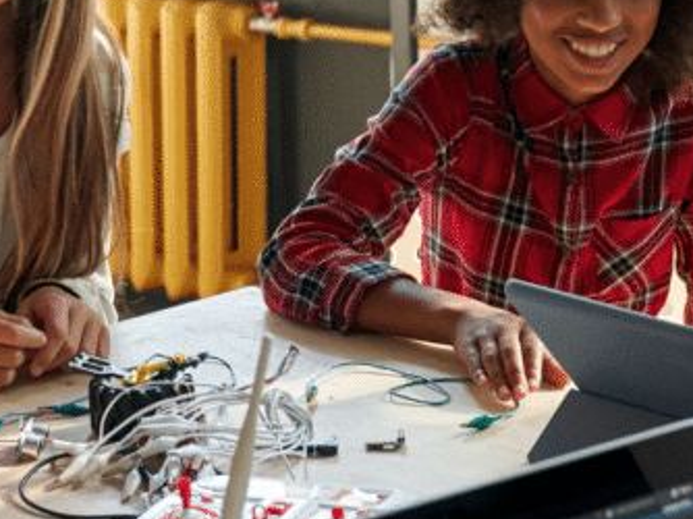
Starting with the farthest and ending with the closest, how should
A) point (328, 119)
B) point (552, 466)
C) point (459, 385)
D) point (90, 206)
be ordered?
point (328, 119), point (90, 206), point (459, 385), point (552, 466)

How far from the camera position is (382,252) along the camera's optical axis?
1.81 m

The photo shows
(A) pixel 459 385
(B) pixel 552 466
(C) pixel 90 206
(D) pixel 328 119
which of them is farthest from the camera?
(D) pixel 328 119

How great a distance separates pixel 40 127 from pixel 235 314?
0.95 feet

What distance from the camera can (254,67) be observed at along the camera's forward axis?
3308mm

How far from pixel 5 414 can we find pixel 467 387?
412 millimetres

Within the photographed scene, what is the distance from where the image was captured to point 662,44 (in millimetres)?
1821

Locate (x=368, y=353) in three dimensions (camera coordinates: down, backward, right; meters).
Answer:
(0.09, -1.55, 0.02)

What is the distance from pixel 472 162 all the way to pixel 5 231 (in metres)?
0.53

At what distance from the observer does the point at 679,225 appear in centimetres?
186

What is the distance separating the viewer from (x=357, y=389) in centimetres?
145

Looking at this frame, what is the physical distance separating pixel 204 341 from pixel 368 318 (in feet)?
0.53

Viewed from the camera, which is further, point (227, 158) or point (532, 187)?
point (227, 158)

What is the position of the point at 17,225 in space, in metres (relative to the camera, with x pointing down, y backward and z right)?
(-0.04, -1.71, -0.35)

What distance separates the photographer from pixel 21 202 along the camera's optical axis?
1695 millimetres

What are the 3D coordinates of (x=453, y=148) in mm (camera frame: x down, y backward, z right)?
(-123, -1849, 118)

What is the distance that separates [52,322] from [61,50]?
343 millimetres

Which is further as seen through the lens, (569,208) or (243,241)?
(243,241)

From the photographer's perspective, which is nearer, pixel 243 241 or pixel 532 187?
pixel 532 187

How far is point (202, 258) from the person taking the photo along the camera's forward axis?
11.1 ft

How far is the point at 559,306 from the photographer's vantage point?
1.19 meters

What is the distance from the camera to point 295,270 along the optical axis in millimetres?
1644

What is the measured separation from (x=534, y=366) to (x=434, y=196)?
0.51 metres
